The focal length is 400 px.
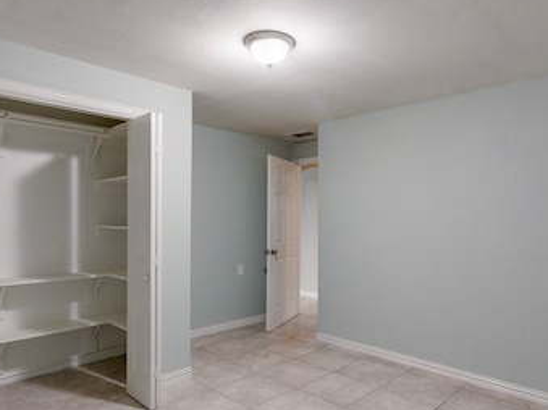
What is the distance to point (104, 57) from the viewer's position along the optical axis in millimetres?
2966

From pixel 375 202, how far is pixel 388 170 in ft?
1.17

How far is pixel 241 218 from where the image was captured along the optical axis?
5287 mm

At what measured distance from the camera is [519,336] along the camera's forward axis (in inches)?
116

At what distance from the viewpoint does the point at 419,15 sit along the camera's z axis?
213 centimetres

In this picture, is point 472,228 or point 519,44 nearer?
point 519,44

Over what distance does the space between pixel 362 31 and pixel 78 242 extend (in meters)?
3.21

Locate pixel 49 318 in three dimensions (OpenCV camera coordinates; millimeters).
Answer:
(-1998, 1038, 3750)

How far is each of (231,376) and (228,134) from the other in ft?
9.64

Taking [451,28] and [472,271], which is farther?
[472,271]

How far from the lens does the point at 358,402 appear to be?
2.91 meters

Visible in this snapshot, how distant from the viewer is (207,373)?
359cm

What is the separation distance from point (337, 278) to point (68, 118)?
3.06 meters

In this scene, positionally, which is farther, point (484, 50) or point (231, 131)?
point (231, 131)

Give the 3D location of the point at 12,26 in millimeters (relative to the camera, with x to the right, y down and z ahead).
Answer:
(-1528, -1051, 2547)

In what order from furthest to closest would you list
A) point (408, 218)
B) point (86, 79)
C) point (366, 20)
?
point (408, 218) > point (86, 79) > point (366, 20)

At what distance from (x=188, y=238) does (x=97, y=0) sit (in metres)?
1.94

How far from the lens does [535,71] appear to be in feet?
9.26

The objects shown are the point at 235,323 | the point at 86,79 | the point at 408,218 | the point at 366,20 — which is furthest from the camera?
the point at 235,323

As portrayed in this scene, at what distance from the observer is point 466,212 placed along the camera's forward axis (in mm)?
3303

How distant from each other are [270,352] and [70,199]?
8.11 feet

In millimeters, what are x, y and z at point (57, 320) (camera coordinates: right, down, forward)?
(-1942, 1062, 3775)

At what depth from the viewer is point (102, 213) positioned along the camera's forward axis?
13.6ft
